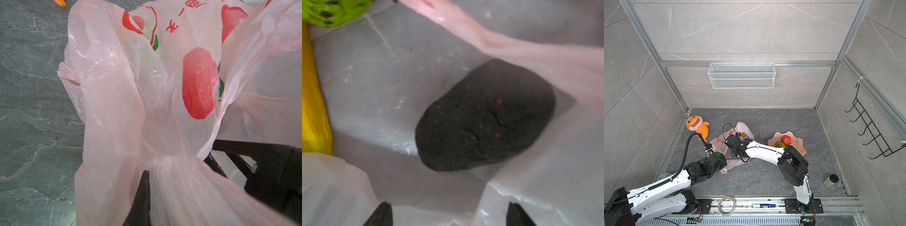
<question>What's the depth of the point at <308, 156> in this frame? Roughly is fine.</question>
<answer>~16 centimeters</answer>
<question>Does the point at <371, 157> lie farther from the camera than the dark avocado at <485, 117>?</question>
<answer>yes</answer>
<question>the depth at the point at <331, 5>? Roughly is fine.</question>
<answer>~12 centimeters</answer>
